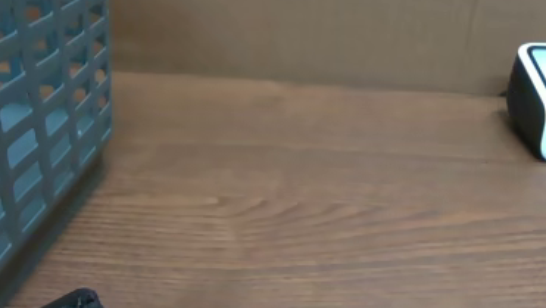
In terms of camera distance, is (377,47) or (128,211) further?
(377,47)

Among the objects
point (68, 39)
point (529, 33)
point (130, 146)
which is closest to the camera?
point (68, 39)

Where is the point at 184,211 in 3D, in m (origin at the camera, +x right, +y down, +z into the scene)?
(-0.067, 0.045, 0.392)

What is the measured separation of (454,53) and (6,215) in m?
0.50

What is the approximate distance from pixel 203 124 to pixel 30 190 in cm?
23.1

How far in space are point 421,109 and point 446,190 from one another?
0.529 feet

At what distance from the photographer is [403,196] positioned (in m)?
0.40

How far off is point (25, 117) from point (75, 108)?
6.7 centimetres

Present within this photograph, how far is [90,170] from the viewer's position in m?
0.43

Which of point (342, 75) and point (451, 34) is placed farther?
point (342, 75)

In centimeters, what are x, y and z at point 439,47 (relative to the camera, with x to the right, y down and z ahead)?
(20.8, -13.3, 57.4)

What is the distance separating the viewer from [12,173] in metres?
0.28

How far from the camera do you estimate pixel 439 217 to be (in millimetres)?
377

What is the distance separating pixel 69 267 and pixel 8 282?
3.4 centimetres

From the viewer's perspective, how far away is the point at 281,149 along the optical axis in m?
0.47

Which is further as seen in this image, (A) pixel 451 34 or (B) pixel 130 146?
(A) pixel 451 34

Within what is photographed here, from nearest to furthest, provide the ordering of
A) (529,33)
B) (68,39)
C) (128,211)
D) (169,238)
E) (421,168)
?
(68,39) → (169,238) → (128,211) → (421,168) → (529,33)

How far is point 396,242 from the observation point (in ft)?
1.16

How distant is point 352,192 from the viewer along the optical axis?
40.9 centimetres

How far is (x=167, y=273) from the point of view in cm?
33.5

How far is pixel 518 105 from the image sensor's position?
1.592 feet

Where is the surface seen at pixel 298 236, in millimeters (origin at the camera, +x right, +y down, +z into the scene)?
(20, 62, 363)

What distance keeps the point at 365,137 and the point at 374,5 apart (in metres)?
0.18
